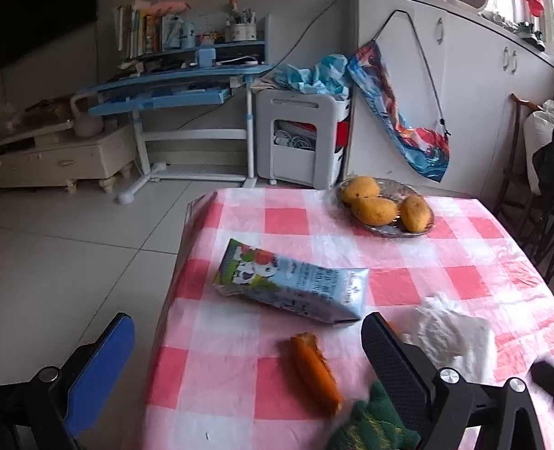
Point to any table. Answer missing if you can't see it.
<230, 425>
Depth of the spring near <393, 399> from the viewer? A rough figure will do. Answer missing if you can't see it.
missing
